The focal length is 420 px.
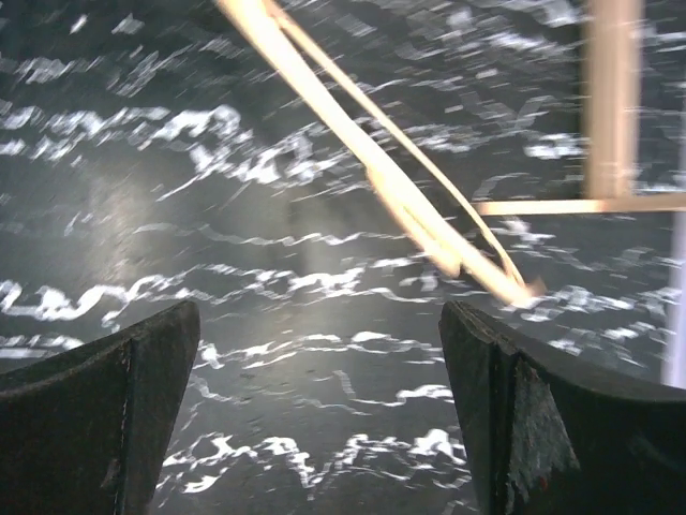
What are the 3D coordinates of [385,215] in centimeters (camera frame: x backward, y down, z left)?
(-38.6, -4.2, -3.8)

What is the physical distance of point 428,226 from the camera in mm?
394

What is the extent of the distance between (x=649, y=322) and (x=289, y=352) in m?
0.40

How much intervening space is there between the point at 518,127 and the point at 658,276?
0.788 ft

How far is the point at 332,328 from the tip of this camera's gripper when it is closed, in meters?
0.24

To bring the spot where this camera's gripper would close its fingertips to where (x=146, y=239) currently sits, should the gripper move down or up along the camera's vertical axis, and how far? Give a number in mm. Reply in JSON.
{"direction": "up", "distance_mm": 34}

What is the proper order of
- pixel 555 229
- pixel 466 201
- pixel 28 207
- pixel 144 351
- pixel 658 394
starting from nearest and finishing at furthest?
pixel 658 394
pixel 144 351
pixel 28 207
pixel 466 201
pixel 555 229

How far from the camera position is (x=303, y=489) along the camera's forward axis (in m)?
0.39

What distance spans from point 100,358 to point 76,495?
2.6cm

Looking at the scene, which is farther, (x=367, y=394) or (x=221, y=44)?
(x=367, y=394)

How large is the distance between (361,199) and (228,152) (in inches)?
4.75

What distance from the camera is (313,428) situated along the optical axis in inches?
15.21

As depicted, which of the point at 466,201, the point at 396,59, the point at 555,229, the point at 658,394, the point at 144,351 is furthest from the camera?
the point at 555,229

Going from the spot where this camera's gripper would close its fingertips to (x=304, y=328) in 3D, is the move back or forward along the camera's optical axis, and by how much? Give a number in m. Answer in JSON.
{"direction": "forward", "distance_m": 0.228}

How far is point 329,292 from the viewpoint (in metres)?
0.38

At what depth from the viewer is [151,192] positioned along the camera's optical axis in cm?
33.9

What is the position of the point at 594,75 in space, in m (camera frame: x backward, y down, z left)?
(-0.419, -0.187, -0.252)

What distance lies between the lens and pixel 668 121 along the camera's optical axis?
45.3 centimetres

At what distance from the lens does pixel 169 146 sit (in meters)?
0.34

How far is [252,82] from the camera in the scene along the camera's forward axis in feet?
1.15

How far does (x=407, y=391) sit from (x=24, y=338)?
1.076 feet

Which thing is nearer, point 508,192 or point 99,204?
point 99,204

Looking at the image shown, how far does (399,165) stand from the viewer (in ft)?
1.27

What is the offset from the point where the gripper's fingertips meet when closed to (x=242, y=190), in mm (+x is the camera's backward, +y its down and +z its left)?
(-206, -77, 77)

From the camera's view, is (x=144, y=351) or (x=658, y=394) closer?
(x=658, y=394)

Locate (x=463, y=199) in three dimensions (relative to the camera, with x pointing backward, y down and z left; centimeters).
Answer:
(-40.2, -6.0, -11.4)

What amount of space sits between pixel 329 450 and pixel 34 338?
26.5cm
